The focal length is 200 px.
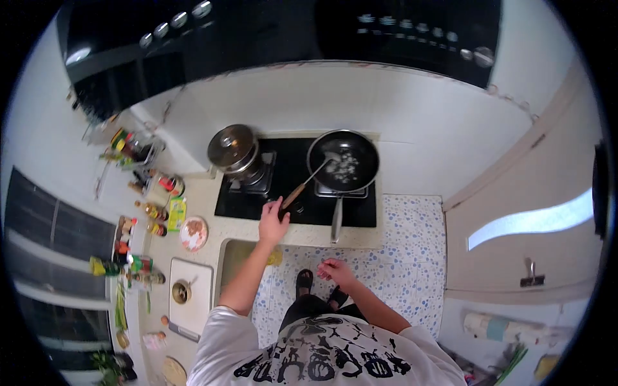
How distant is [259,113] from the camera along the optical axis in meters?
0.782

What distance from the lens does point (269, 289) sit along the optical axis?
56.42 inches

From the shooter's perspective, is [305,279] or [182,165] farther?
[305,279]

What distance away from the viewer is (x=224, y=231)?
2.900 ft

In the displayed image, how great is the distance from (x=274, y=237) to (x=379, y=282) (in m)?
1.221

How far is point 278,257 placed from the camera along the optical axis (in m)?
1.532

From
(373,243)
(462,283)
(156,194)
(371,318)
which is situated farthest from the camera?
(462,283)

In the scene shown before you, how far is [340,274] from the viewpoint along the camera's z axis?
0.543 meters

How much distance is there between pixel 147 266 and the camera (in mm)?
780

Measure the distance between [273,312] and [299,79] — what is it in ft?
5.214

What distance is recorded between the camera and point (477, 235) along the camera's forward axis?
1003mm

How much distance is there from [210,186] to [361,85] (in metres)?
0.884

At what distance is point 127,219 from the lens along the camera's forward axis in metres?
0.746

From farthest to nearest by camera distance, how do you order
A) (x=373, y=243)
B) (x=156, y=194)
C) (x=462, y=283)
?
(x=462, y=283) → (x=156, y=194) → (x=373, y=243)

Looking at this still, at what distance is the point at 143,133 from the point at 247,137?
0.486m

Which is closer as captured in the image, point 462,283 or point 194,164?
point 194,164

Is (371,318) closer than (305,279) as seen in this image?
Yes

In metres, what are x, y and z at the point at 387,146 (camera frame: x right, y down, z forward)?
(0.451, -0.227, 0.991)

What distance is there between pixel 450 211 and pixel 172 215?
2090mm

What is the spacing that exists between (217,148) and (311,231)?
527mm

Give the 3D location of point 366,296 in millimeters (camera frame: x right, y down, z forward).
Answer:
(173, 299, 472)

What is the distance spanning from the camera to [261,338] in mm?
1281

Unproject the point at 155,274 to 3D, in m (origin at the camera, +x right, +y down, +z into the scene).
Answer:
(-0.795, 0.461, 0.777)
